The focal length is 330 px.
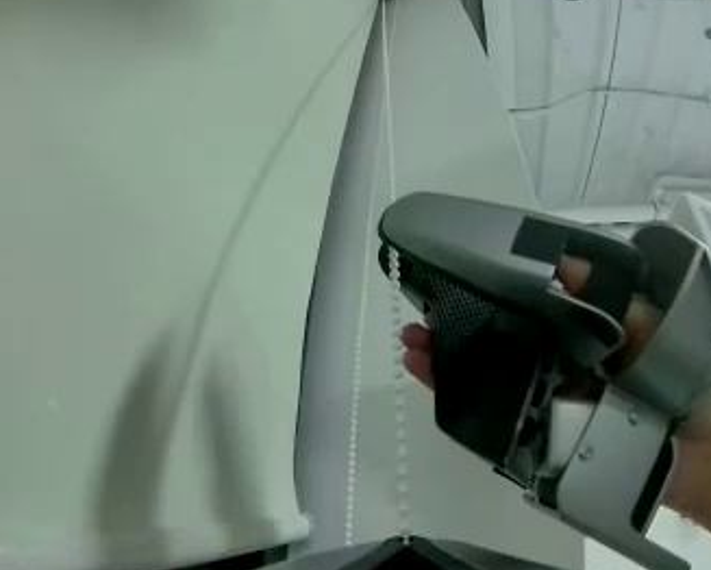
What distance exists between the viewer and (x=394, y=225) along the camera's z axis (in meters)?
0.138

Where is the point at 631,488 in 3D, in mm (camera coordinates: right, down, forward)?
(91, 62, 70)

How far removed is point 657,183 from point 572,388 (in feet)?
7.582

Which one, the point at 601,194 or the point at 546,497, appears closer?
the point at 546,497

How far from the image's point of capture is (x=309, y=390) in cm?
27.6

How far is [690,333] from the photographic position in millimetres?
74

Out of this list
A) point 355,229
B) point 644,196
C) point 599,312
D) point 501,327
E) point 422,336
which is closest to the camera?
point 599,312

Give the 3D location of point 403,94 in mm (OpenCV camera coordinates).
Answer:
(66, -303, 511)

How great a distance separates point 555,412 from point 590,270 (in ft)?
0.185

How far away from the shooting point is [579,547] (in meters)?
0.138

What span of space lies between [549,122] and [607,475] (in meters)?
1.988

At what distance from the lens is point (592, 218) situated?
1.544 meters

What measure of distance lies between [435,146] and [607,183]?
202.1 centimetres

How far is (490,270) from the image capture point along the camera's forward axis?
116 mm

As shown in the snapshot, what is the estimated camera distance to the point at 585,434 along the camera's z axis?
83 millimetres

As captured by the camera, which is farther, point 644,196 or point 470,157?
point 644,196

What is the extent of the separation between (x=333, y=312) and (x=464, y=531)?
0.699 feet

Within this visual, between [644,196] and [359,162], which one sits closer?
[359,162]

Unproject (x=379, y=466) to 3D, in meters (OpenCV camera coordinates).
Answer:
(0.015, 0.137, 0.224)

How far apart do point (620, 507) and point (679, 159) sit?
2.398 m

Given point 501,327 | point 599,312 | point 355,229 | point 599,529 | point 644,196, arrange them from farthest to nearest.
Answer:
point 644,196 > point 355,229 > point 501,327 > point 599,312 > point 599,529

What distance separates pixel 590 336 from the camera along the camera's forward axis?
98 millimetres

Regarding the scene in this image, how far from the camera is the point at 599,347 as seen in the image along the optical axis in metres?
0.097
